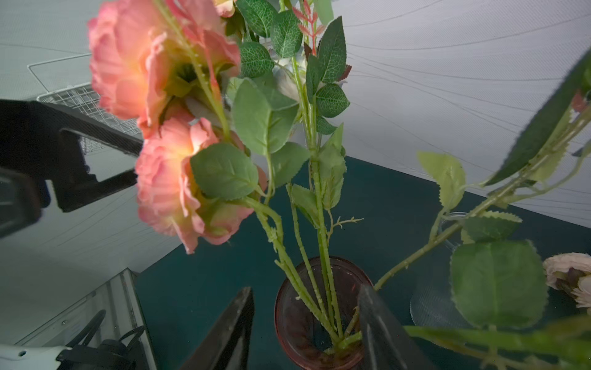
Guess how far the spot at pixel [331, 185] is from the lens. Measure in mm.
Roughly 225 mm

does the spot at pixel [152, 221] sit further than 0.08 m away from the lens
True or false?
True

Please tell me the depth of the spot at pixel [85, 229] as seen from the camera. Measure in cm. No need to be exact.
Roughly 48 cm

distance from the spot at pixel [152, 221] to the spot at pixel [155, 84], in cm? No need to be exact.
Roughly 6 cm

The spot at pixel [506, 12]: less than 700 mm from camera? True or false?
True

